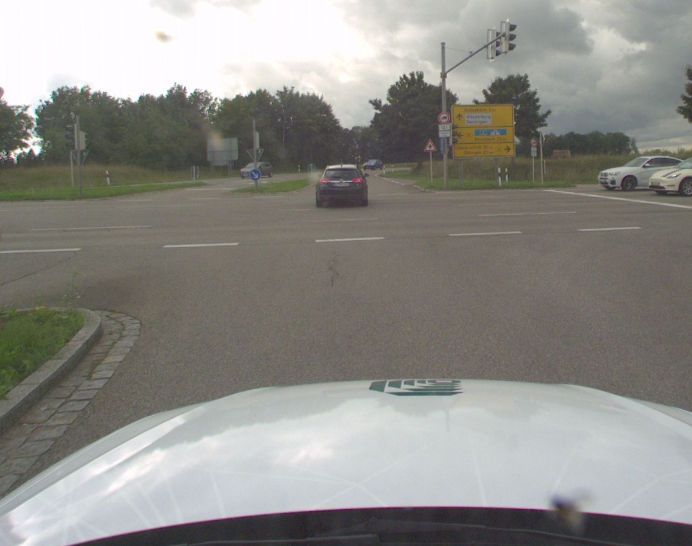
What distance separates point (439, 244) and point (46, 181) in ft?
22.3

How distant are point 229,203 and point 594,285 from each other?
1733 cm

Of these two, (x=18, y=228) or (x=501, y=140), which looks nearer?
(x=18, y=228)

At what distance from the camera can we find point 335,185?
1854 cm

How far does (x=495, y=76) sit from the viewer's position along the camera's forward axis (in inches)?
1805

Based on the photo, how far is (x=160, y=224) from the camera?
597 inches

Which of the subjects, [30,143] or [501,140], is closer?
[30,143]

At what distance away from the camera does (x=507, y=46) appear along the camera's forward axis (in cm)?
1938

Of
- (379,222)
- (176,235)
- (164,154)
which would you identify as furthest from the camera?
(164,154)

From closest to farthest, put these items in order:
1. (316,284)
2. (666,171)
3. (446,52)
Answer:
(316,284)
(666,171)
(446,52)

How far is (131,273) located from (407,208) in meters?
10.2

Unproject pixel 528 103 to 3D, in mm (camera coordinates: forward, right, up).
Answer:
(43487, 15142, 13673)

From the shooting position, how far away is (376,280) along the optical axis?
760 centimetres

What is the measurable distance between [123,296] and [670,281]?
269 inches

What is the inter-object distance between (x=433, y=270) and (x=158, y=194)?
23.3m

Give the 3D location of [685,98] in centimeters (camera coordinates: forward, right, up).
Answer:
(3678, 2467, 1223)

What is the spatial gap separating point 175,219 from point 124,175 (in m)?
11.1

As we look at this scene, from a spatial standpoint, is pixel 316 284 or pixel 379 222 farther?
pixel 379 222

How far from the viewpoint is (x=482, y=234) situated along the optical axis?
1162 centimetres

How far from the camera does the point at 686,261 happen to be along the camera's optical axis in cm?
814

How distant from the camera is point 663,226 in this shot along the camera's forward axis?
39.5ft

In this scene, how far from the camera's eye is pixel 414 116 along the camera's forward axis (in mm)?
56686

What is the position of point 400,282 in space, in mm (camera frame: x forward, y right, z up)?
(7428, 731, -112)
